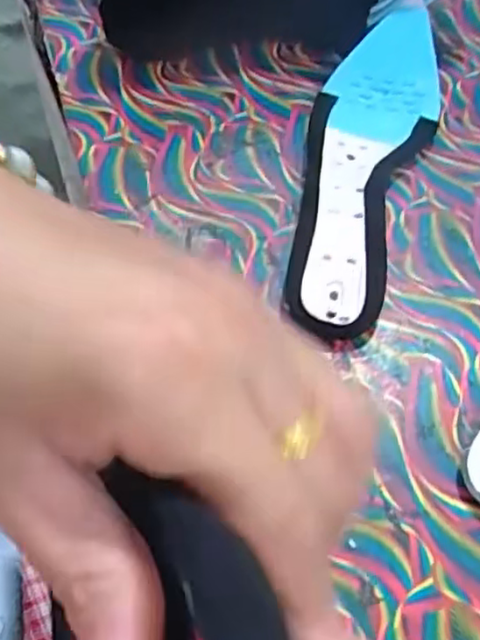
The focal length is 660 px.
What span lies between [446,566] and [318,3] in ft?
1.226

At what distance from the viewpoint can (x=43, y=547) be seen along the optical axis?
12.7cm

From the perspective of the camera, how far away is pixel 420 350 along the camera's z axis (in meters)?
0.326

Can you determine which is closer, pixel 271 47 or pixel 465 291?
pixel 465 291

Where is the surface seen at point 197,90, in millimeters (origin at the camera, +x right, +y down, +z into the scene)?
(-28, -151, 446)

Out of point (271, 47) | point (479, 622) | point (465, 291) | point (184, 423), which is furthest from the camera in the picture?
point (271, 47)

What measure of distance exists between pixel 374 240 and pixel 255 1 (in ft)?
0.766

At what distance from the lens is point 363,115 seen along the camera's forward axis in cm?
41.5

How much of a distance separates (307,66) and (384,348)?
0.232 m

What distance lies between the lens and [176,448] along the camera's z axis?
0.119 meters

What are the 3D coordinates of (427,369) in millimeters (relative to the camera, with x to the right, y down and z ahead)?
(92, 25, 320)

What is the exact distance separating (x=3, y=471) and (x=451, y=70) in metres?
0.424

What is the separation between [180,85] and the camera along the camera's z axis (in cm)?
45.1

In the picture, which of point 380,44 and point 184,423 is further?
point 380,44

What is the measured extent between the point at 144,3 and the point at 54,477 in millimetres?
438

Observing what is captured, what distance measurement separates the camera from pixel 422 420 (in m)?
0.306

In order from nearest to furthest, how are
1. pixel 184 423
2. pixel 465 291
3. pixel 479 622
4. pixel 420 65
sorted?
pixel 184 423 < pixel 479 622 < pixel 465 291 < pixel 420 65

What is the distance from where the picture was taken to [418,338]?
1.084 ft

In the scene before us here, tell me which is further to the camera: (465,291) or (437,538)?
(465,291)

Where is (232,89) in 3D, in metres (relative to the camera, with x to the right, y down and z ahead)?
(-0.005, -0.151, 0.444)

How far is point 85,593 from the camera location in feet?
0.405

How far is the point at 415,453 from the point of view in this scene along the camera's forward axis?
296 mm

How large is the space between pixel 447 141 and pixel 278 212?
12.4cm
